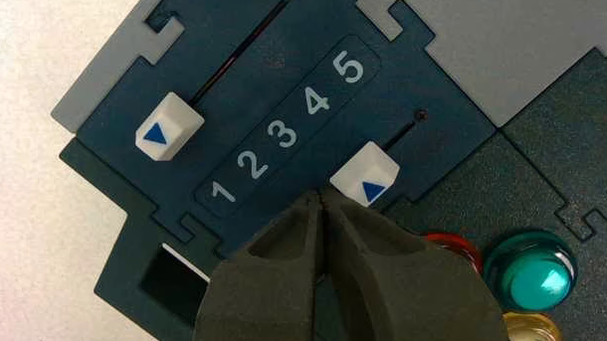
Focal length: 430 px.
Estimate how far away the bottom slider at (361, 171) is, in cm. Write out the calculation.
Real span ≈ 1.5 cm
Opposite edges: (349, 160), (383, 193)
Span in the image = sqrt((383 - 349)^2 + (193 - 160)^2) = 47 px
Distance from the camera = focal length * real span / span in the image = 430 * 1.5 / 47 = 13.7 cm
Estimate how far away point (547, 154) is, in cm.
14.1
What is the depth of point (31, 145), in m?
0.237
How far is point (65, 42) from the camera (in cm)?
21.9
